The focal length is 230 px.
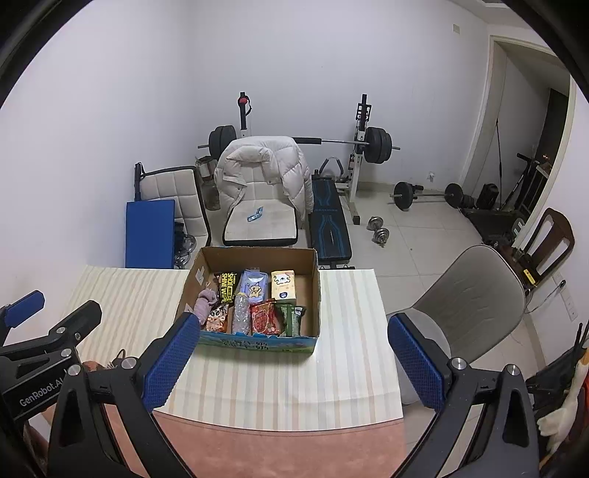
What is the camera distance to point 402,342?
92 millimetres

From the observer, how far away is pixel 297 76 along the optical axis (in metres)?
1.385

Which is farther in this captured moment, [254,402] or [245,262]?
[245,262]

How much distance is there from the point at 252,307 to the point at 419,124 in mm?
2047

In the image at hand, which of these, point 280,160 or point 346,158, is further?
point 346,158

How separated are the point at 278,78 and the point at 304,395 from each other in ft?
6.210

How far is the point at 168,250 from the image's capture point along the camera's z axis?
0.974 metres

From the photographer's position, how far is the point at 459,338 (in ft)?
2.180

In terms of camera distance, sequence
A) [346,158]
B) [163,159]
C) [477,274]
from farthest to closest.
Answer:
[346,158]
[163,159]
[477,274]

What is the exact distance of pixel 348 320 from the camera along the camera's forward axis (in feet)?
1.814

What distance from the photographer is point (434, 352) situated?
0.073 metres

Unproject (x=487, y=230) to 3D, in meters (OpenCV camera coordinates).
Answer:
(1.999, -0.181, 1.750)

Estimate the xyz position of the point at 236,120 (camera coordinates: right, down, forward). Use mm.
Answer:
(-482, -1044, 1622)

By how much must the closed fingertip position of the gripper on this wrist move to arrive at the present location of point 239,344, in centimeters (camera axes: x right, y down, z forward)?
(-12.6, 17.8, 33.5)

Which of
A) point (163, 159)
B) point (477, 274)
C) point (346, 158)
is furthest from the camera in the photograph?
point (346, 158)

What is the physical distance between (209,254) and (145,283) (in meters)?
0.267

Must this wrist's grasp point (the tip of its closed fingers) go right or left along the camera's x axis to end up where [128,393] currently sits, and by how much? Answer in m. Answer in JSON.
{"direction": "left", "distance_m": 0.056}

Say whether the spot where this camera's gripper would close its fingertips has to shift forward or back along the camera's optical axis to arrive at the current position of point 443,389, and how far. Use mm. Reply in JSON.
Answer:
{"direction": "back", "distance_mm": 72}

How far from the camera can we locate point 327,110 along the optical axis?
1593 millimetres

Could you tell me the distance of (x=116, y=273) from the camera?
0.639 metres

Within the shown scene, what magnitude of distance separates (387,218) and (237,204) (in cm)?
129.0

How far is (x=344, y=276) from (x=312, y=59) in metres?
1.633

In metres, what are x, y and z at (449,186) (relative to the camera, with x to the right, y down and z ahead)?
(1.690, -0.671, 2.026)

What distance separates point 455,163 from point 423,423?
2329 millimetres

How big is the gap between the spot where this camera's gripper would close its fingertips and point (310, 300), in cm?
46.4

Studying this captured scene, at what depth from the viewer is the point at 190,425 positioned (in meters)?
0.344

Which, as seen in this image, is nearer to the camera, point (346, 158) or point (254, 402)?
point (254, 402)
